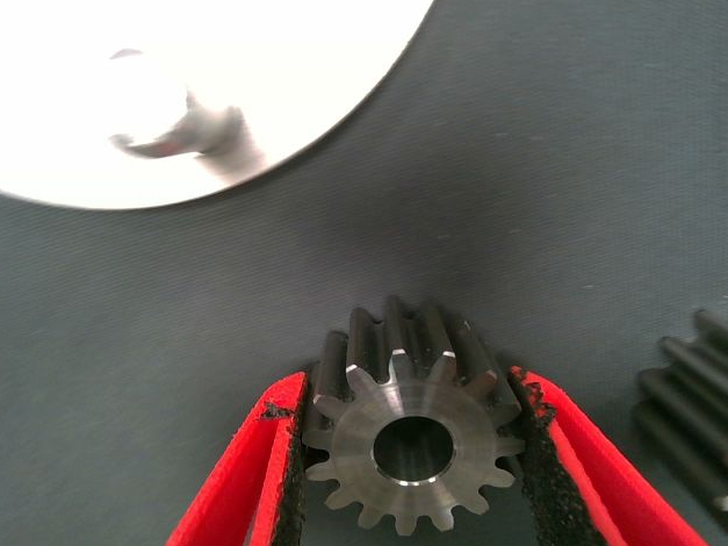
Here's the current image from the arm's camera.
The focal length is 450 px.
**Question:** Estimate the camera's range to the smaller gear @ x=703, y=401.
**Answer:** 10 cm.

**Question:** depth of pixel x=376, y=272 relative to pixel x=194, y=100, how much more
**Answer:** 3 cm.

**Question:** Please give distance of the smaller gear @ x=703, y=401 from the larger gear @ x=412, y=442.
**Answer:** 7 cm.

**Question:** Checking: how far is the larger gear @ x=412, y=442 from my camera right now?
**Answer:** 9 cm.

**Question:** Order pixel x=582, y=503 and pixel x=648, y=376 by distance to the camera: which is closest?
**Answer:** Pixel x=582, y=503.

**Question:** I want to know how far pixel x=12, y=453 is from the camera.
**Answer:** 11 cm.

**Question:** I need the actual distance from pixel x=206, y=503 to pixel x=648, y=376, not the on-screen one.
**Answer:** 11 cm.

